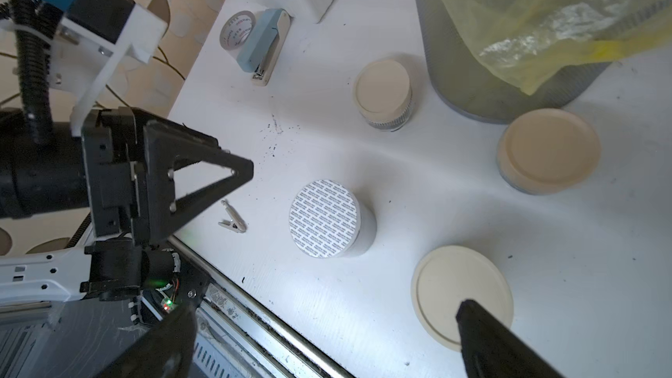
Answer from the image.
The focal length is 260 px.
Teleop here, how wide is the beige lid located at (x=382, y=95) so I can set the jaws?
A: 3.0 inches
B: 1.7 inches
A
